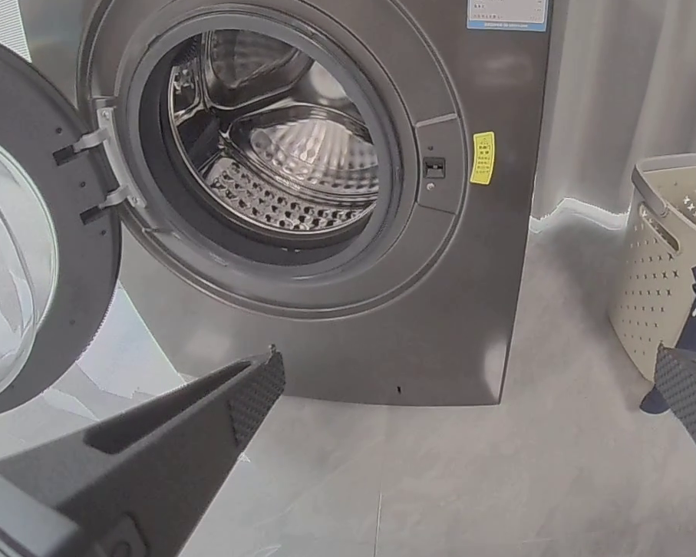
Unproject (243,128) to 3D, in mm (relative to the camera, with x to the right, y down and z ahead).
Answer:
(-208, -271, 731)

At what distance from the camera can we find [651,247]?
0.509 meters

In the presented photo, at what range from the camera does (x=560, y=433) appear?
60.8cm

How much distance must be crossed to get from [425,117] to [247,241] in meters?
0.318

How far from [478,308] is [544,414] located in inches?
12.01

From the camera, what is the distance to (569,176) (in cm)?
96.1

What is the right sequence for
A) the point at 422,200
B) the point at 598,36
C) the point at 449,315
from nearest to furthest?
the point at 422,200, the point at 449,315, the point at 598,36

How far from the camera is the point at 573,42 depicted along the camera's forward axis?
2.139ft

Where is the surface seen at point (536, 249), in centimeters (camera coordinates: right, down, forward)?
(46.7, -5.6, 93.3)

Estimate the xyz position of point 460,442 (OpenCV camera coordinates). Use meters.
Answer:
(0.168, 0.276, 0.645)

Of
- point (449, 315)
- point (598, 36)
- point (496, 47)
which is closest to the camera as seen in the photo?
point (496, 47)

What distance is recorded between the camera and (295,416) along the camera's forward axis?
732 millimetres

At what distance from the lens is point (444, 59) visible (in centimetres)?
28.7

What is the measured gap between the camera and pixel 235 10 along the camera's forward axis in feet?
1.003

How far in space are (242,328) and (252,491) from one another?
0.264 meters

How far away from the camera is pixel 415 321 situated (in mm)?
524

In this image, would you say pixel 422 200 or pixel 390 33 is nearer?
pixel 390 33

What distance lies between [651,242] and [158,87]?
2.363 ft

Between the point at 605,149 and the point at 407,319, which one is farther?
the point at 605,149

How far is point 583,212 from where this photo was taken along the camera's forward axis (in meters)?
0.993

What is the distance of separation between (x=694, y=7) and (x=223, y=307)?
45.38 inches

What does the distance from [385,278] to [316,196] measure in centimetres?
26.9

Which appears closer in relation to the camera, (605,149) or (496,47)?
(496,47)
